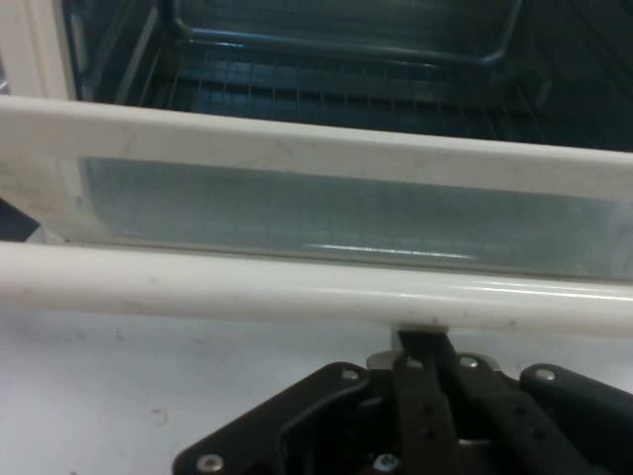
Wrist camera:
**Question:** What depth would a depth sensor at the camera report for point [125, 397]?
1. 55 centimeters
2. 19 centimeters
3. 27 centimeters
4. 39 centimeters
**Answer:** 4

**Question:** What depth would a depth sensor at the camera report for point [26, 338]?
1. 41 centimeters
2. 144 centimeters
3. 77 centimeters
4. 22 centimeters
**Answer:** 1

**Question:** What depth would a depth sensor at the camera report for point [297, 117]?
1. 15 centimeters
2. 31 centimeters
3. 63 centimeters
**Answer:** 3

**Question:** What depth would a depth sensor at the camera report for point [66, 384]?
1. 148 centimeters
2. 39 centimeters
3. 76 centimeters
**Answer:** 2

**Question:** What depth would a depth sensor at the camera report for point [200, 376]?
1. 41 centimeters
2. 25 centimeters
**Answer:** 1

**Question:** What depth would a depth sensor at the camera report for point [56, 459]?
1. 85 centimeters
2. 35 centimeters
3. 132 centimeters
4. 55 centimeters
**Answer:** 2

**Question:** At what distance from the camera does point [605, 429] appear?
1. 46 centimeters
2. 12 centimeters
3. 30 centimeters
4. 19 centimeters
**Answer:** 2

